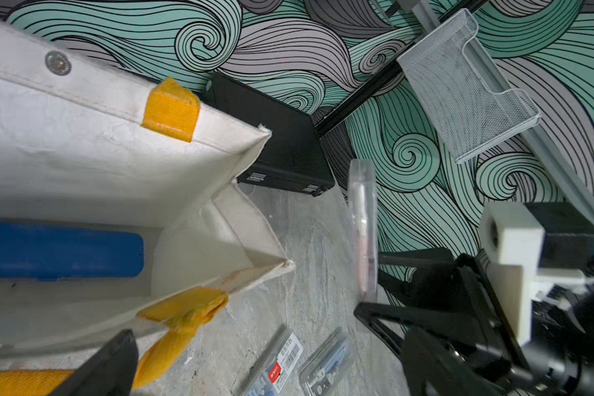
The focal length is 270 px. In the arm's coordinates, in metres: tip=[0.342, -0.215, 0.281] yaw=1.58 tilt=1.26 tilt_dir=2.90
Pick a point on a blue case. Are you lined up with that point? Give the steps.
Blue case: at (41, 249)
Where the gripper would land if lowered vertically: (98, 393)
Error right in the picture ≈ -0.090 m
Error up in the picture ≈ 0.102 m
Picture right, in the arm's axes = (cos(yaw), sin(yaw)) = (cos(1.58), sin(1.58)) = (-0.009, 1.000)
Picture up, in the arm's axes = (-sin(yaw), cos(yaw)) = (-1.000, -0.009)
Move = error right * picture right + error up * picture up = -0.090 * (-0.009, 1.000) + 0.102 * (-1.000, -0.009) = (-0.101, -0.091) m
Target = tip + move = (0.342, -0.215) + (-0.101, -0.091) = (0.241, -0.306) m
Length of the move = sqrt((-0.101)^2 + (-0.091)^2) = 0.136 m
Lined up (within 0.02 m)? 0.136 >= 0.02, so no
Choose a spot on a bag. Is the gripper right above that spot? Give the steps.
Bag: at (54, 135)
Where the gripper would land if lowered vertically: (98, 393)
Error right in the picture ≈ -0.104 m
Error up in the picture ≈ 0.117 m
Picture right, in the arm's axes = (cos(yaw), sin(yaw)) = (cos(1.58), sin(1.58)) = (-0.009, 1.000)
Picture up, in the arm's axes = (-sin(yaw), cos(yaw)) = (-1.000, -0.009)
Move = error right * picture right + error up * picture up = -0.104 * (-0.009, 1.000) + 0.117 * (-1.000, -0.009) = (-0.116, -0.105) m
Target = tip + move = (0.342, -0.215) + (-0.116, -0.105) = (0.226, -0.320) m
Length of the move = sqrt((-0.116)^2 + (-0.105)^2) = 0.156 m
Lined up (within 0.02 m)? 0.156 >= 0.02, so no
